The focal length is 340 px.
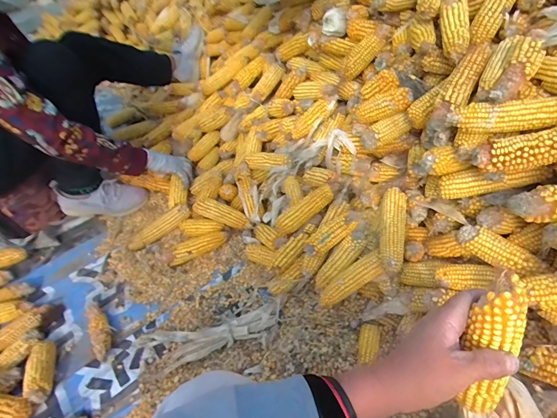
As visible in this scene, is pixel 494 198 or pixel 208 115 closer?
pixel 494 198

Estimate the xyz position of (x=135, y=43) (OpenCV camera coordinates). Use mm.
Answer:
(-697, -811, 1723)

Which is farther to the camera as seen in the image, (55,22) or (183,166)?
(55,22)

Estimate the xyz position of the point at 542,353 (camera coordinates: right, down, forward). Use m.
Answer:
(0.380, 0.208, 0.456)

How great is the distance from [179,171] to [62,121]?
31.7 centimetres

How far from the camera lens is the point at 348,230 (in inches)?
28.73

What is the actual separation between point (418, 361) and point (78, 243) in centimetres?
107.3

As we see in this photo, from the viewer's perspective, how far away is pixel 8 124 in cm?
75.9

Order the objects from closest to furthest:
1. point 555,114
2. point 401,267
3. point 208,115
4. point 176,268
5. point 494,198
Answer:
point 555,114
point 494,198
point 401,267
point 176,268
point 208,115

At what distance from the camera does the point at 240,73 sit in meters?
1.154

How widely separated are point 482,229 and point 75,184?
1.041 m

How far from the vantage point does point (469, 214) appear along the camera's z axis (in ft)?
1.980

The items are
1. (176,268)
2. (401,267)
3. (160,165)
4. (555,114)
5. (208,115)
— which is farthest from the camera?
(208,115)

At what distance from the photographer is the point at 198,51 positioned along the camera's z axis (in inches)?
56.40

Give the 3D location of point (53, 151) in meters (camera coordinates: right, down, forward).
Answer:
(-0.504, -0.130, 0.807)

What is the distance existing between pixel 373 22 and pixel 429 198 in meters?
0.460

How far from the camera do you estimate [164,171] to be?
1.048 m

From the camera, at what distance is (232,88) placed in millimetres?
1176

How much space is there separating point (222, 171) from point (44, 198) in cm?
52.9

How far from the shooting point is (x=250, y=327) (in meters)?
0.769

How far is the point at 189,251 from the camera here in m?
0.940

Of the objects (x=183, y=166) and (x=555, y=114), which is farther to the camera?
(x=183, y=166)

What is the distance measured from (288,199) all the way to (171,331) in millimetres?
419
